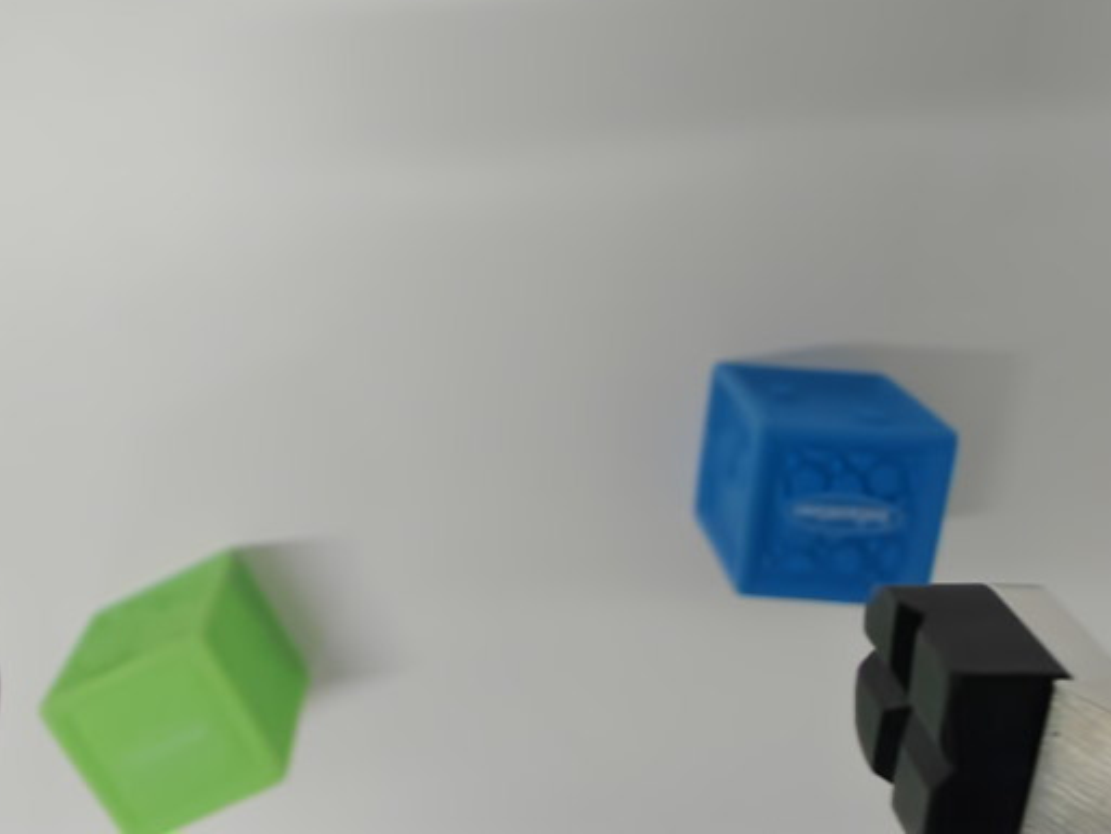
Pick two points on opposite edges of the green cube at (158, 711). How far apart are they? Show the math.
Physical size ≈ 7.4 cm
Endpoints: (70, 756), (293, 644)
Size in pixels = √((293 − 70)² + (756 − 644)²) = 250 px
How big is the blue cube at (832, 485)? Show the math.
Physical size ≈ 7.0 cm
Endpoints: (701, 475), (945, 494)
Size in pixels = √((945 − 701)² + (494 − 475)²) = 245 px
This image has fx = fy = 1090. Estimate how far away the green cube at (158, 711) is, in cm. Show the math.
Depth = focal length × physical size / size in pixels = 1090 × 7.4 / 250 = 32.3 cm
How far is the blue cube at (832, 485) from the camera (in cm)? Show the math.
Depth = focal length × physical size / size in pixels = 1090 × 7.0 / 245 = 31.1 cm
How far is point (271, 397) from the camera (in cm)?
34.7
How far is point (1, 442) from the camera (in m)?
0.352
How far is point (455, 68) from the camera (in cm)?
31.9
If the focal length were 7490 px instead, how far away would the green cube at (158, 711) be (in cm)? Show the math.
Depth = focal length × physical size / size in pixels = 7490 × 7.4 / 250 = 221.7 cm
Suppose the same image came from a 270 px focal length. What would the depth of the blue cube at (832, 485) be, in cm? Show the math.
Depth = focal length × physical size / size in pixels = 270 × 7.0 / 245 = 7.7 cm
